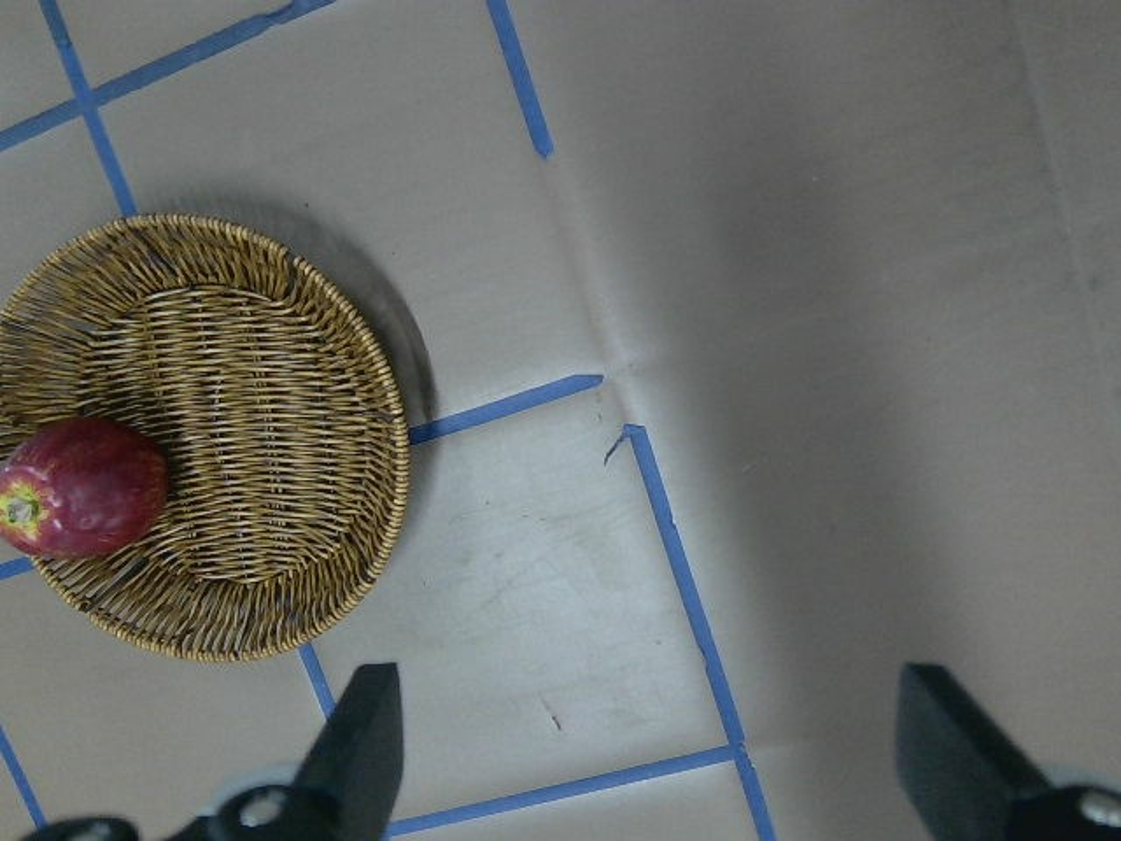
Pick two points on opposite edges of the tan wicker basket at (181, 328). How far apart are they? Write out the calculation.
True size ≈ 25.0 cm
Edges: (204, 219), (204, 659)
Apparent size = 659 - 219 = 440 px
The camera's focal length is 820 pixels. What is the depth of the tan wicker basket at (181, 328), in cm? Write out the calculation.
Distance = focal length * true size / apparent size = 820 * 25.0 / 440 = 46.6 cm
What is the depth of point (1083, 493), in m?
0.437
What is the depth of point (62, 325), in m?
0.459
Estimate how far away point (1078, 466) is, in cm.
43.4
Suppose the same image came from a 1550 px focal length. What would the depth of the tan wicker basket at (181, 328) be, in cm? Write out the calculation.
Distance = focal length * true size / apparent size = 1550 * 25.0 / 440 = 88.1 cm
